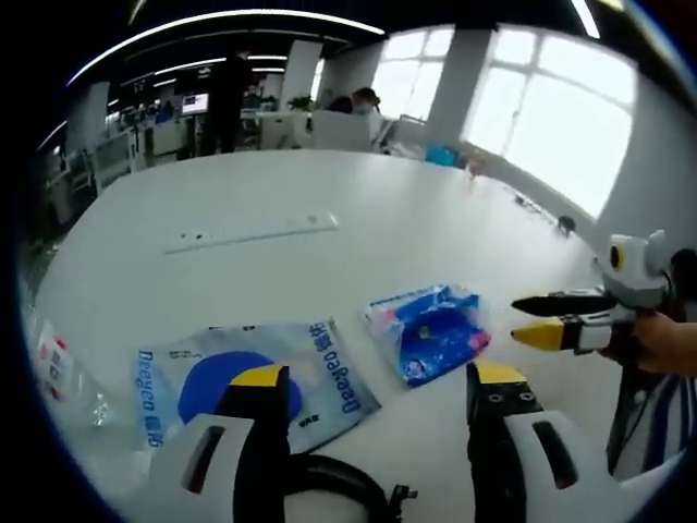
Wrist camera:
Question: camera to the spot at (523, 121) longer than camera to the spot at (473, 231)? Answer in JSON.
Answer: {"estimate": true}

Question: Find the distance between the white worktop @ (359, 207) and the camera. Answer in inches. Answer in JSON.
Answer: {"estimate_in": 18.3}

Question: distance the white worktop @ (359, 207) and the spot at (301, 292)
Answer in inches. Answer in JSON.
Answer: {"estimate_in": 10.4}

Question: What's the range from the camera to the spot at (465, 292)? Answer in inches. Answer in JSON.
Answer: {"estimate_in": 11.1}

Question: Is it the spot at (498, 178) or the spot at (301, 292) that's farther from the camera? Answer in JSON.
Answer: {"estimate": "spot at (498, 178)"}

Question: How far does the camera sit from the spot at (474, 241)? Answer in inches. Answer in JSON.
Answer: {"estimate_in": 18.7}

